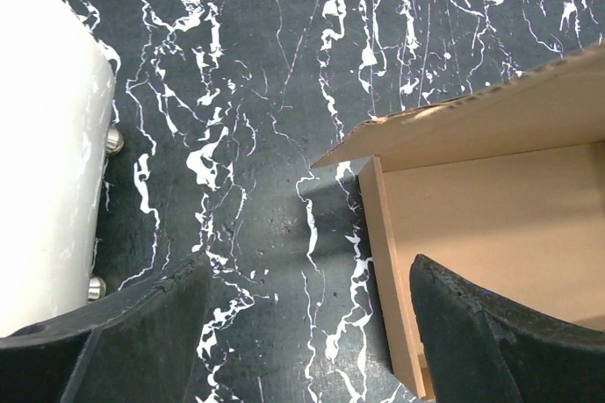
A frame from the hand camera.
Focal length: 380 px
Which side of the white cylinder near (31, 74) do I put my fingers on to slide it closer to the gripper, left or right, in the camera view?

left

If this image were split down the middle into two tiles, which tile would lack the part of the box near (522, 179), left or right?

left

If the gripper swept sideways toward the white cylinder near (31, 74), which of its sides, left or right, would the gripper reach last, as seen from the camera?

left

